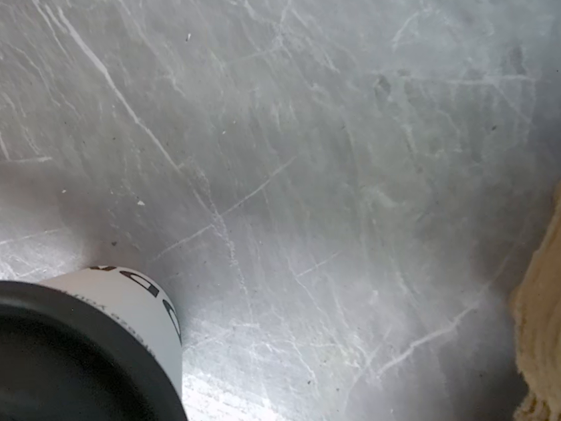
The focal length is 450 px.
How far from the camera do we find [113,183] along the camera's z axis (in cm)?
19.3

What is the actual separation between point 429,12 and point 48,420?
7.81 inches

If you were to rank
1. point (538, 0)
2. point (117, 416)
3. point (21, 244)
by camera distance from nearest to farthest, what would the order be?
point (117, 416) → point (21, 244) → point (538, 0)

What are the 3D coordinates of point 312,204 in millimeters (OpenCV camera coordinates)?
(11, -2, 205)

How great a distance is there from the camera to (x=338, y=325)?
0.208 m

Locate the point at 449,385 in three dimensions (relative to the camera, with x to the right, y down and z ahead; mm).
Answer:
(70, 73, 216)

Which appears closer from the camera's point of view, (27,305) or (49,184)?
(27,305)

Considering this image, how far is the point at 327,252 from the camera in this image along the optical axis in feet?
0.677

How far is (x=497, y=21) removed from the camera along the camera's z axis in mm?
210

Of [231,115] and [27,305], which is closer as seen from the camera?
[27,305]

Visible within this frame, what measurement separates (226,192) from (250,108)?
1.37 inches

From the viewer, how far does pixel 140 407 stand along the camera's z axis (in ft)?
0.300

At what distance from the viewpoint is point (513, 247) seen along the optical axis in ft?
0.708

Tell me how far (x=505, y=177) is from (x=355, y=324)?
0.082 m

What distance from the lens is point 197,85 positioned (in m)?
0.196

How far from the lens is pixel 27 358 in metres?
0.081

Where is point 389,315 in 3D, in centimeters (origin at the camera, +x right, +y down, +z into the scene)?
(4.4, 4.4, 21.1)

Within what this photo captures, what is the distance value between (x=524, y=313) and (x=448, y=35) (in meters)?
0.105

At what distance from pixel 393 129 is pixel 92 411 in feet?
0.541

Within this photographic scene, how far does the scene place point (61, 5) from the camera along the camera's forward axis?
7.35 inches

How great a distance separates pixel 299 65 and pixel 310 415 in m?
0.145

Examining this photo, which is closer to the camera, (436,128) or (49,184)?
(49,184)

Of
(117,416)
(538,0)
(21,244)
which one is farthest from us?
(538,0)
